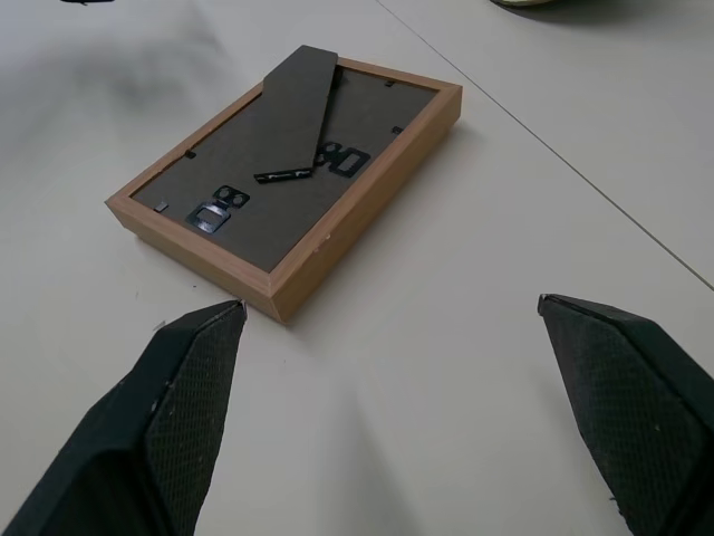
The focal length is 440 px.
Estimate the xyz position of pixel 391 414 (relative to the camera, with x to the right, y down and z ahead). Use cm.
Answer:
(1.4, 5.2, 15.7)

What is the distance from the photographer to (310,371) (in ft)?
0.566

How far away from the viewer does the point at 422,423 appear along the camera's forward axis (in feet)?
0.502

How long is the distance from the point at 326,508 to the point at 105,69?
1.229 ft

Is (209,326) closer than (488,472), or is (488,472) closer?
(209,326)

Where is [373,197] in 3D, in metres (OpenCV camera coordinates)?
(0.010, -0.033, 0.205)

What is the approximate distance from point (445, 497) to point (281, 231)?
11.9 cm

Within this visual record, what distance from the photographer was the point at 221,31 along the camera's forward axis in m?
0.374

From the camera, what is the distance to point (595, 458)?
0.080m

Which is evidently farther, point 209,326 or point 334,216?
point 334,216

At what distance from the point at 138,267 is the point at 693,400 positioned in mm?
224

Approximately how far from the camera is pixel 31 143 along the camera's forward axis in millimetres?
305

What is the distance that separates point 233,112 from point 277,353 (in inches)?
5.79

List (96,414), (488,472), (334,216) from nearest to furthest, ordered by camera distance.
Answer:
(96,414) < (488,472) < (334,216)

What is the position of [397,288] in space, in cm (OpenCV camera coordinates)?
(2.0, 0.9, 19.1)

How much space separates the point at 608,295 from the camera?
0.175 meters

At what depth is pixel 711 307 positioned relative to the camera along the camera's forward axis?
0.545 feet

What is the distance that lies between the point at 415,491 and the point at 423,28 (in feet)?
1.066

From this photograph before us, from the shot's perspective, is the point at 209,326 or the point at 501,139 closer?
the point at 209,326

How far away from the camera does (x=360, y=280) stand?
0.646 ft

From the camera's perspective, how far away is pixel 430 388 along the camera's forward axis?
161mm

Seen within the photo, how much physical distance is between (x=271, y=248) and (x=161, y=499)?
0.130m

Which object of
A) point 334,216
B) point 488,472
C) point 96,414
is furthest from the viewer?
point 334,216
